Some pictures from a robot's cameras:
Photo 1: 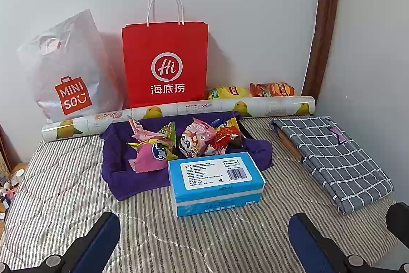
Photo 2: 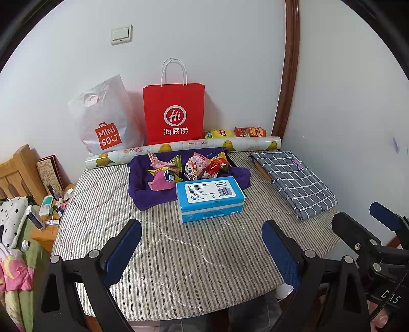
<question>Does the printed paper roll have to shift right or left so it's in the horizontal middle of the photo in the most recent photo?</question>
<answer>right</answer>
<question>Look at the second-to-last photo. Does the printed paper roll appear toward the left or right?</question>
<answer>left</answer>
